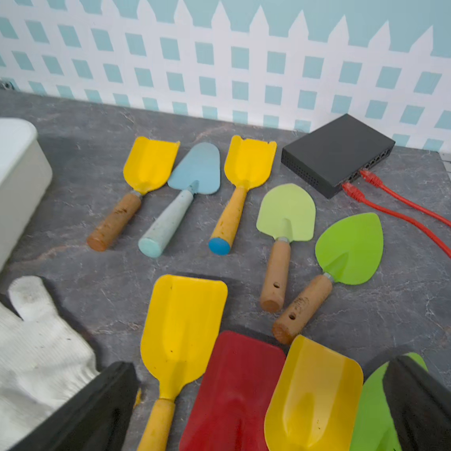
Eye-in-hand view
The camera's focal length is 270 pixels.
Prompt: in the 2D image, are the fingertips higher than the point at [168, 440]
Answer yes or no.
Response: yes

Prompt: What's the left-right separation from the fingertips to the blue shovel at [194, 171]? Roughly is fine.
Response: 4 in left

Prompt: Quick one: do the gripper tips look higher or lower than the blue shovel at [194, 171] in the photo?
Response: lower

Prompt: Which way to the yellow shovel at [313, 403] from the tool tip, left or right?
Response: right

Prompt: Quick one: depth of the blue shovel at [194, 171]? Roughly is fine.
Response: about 15 in

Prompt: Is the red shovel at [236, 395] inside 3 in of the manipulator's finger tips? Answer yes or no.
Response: no

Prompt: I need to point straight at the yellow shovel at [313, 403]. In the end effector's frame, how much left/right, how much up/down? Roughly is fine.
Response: 2 in right, 5 in down

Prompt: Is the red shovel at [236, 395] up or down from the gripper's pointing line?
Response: down

